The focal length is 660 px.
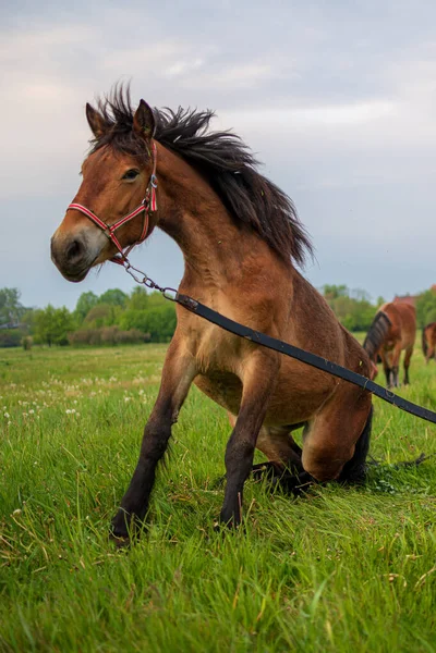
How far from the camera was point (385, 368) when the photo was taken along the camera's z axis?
16.2 m

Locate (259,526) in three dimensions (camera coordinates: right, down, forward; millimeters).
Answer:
(244, 1161, 3811)

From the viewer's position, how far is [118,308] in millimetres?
17812

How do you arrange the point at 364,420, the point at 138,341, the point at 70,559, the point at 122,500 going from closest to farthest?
the point at 70,559 < the point at 122,500 < the point at 364,420 < the point at 138,341

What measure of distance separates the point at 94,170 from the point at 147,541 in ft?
6.66

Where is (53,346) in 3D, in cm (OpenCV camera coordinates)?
(-377, 46, 1509)

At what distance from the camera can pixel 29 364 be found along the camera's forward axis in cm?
1249

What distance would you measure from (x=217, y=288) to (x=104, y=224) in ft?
2.67

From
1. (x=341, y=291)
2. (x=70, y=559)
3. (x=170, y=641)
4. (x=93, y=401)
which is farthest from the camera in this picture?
(x=341, y=291)

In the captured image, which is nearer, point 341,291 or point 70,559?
point 70,559

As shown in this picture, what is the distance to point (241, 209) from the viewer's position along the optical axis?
402cm

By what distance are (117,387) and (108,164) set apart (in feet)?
25.2

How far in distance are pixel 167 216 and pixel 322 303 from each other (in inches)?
62.4

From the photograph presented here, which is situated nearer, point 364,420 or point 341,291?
point 364,420

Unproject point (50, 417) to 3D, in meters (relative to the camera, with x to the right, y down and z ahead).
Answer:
(-1.79, 0.97, 7.02)

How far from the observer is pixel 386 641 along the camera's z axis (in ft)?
7.50

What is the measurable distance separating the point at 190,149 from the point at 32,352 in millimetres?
10647

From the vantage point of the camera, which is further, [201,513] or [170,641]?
[201,513]

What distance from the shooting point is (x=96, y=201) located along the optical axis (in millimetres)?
3445

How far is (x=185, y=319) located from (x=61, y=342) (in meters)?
12.1

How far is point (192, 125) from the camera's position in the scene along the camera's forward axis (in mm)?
4094

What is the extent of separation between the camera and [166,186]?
149 inches

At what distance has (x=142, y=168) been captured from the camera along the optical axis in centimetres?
361
